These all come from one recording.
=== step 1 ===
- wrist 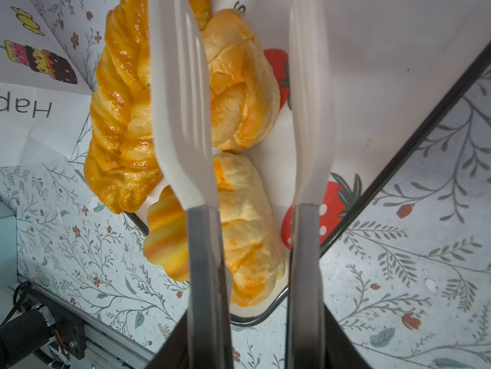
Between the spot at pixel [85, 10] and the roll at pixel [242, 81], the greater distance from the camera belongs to the spot at pixel [85, 10].
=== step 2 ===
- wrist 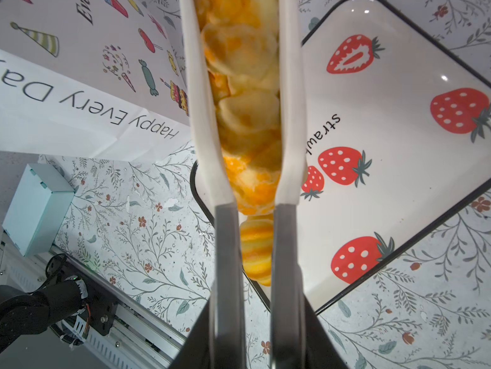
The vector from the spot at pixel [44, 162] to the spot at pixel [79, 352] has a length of 15.5 inches.
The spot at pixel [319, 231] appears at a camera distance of 11.0 inches.
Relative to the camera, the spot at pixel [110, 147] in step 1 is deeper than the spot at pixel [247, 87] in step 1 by 3.4 inches.
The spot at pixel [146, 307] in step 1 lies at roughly 11.7 inches from the camera.
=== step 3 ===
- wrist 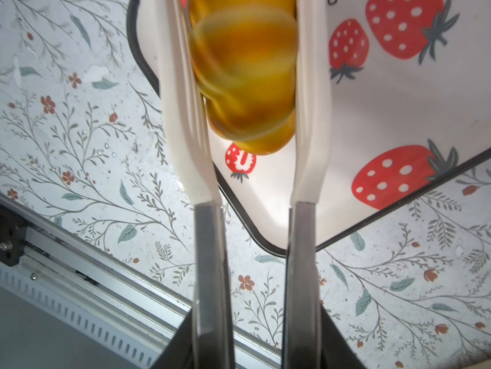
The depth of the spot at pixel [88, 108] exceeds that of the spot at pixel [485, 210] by 2.7 inches.
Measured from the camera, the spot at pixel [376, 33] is 6.1 inches away.
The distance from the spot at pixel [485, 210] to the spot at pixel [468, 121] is 2.9 inches.
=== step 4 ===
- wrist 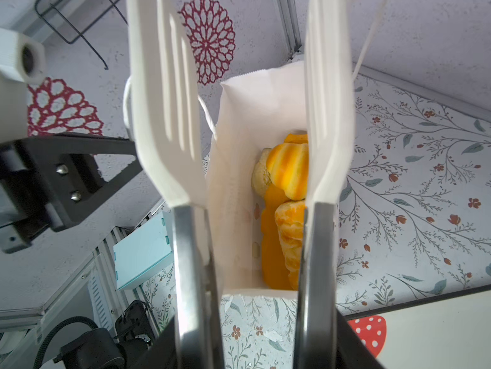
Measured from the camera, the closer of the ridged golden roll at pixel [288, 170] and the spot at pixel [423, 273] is the ridged golden roll at pixel [288, 170].
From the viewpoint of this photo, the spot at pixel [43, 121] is 16.1 inches away.
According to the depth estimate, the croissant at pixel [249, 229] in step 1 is 6.1 inches from the camera.
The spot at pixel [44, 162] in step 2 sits 20.7 inches from the camera.
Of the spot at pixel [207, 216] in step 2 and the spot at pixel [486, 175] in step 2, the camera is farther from the spot at pixel [207, 216] in step 2.
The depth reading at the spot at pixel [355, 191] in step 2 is 10.4 inches.
